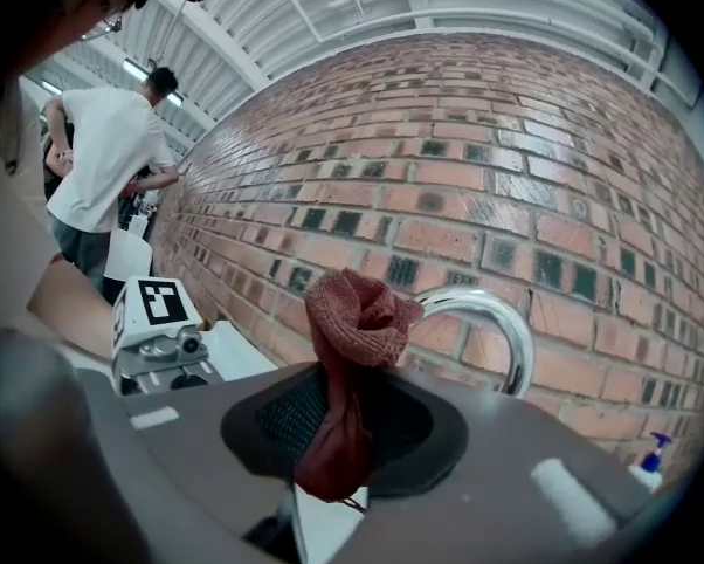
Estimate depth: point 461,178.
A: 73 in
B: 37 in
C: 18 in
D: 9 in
D
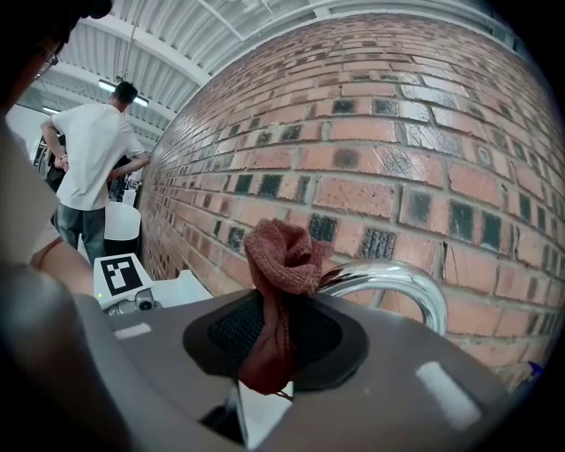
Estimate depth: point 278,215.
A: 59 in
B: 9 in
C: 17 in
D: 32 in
B
